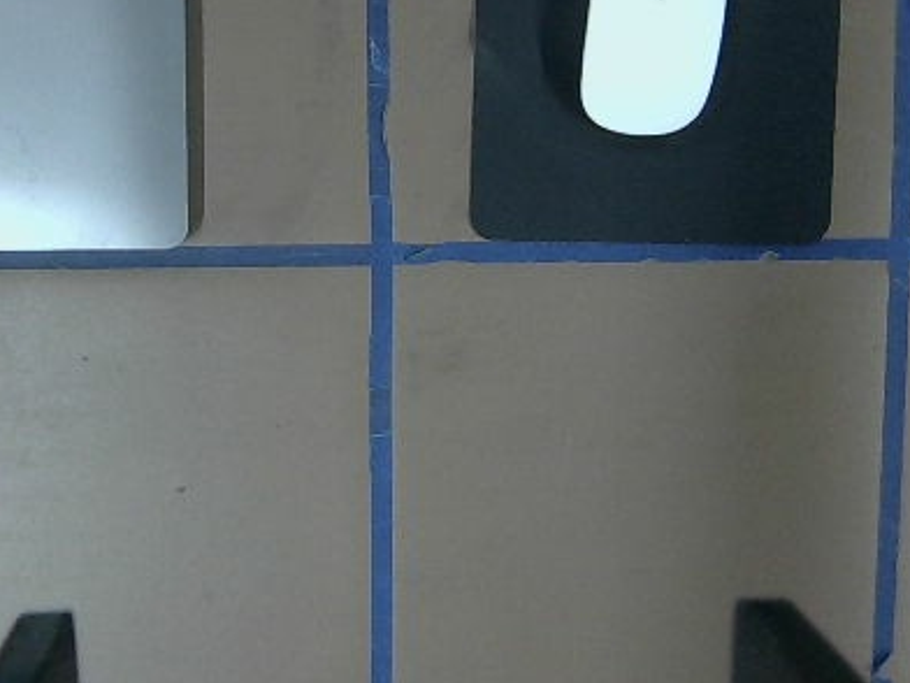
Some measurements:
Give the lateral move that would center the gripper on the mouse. Right: 133mm.
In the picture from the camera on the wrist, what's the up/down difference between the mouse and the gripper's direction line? Up: 127mm.
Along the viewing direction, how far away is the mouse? 466mm.
